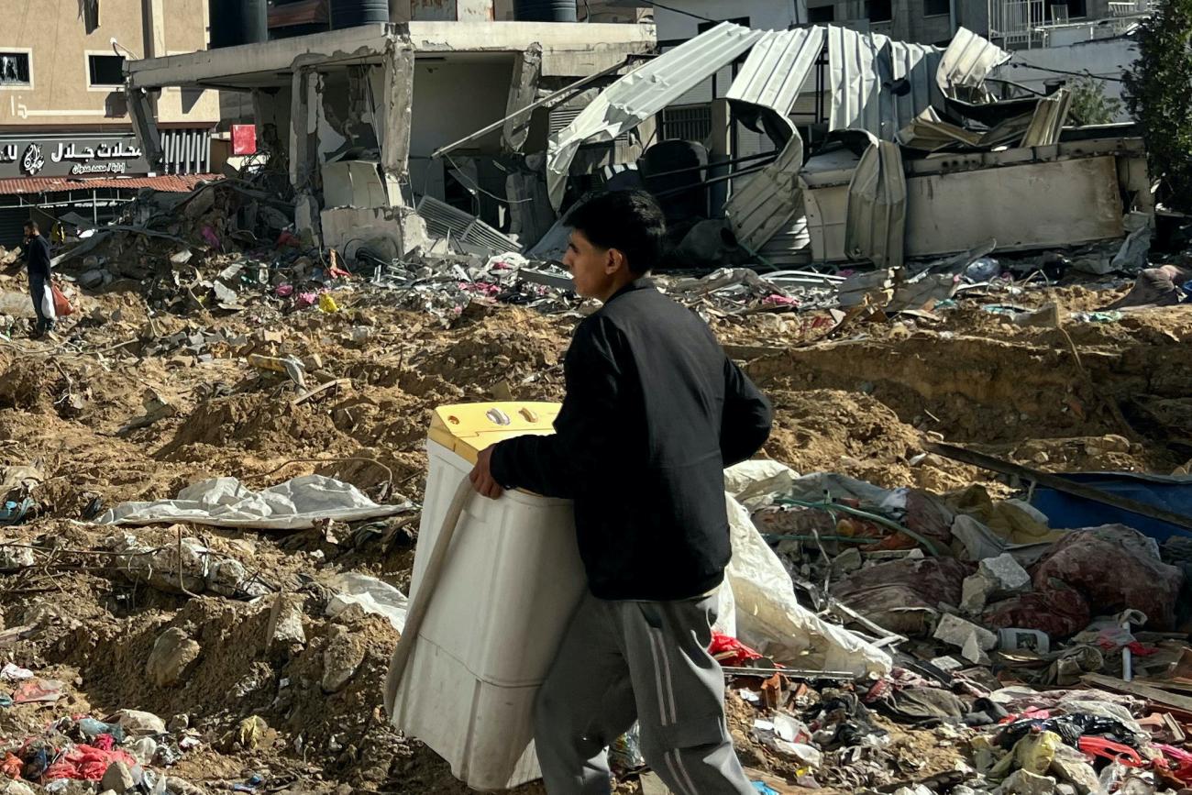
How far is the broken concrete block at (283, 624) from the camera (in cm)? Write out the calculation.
Opposite edges: (285, 593), (285, 643)
True size ≈ 16.4 cm
Size in the image = 643 − 593 = 50 px
Focal length ≈ 1400 px
Distance from the camera = focal length × true size ÷ size in the image = 1400 × 16.4 ÷ 50 = 459.2 cm
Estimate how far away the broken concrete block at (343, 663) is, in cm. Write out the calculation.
Opposite edges: (347, 630), (326, 693)
True size ≈ 20.4 cm
Size in the image = √((347 − 326)² + (693 − 630)²) = 66 px
Distance from the camera = focal length × true size ÷ size in the image = 1400 × 20.4 ÷ 66 = 432.7 cm
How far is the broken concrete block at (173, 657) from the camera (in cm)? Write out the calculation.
Opposite edges: (187, 633), (149, 682)
True size ≈ 20.6 cm
Size in the image = √((187 − 149)² + (682 − 633)²) = 62 px
Distance from the camera = focal length × true size ÷ size in the image = 1400 × 20.6 ÷ 62 = 465.2 cm
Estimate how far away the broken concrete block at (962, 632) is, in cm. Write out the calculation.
Opposite edges: (937, 623), (994, 648)
True size ≈ 21.3 cm
Size in the image = √((994 − 937)² + (648 − 623)²) = 62 px
Distance from the camera = focal length × true size ÷ size in the image = 1400 × 21.3 ÷ 62 = 481.0 cm
